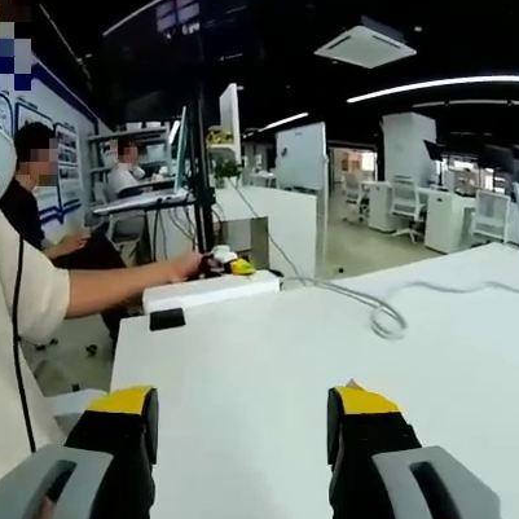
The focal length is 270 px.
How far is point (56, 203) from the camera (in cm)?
254.0
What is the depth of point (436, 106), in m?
3.609
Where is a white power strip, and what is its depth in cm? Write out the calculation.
Location: (184, 295)
Edge pixels: (142, 303), (279, 280)
Apparent size = √((279 - 142)² + (303 - 280)²) = 139 px
True size ≈ 22.3 cm
Distance from the camera = focal length × true size / apparent size = 270 × 22.3 / 139 = 43.3 cm
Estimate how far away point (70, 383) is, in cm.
115.5
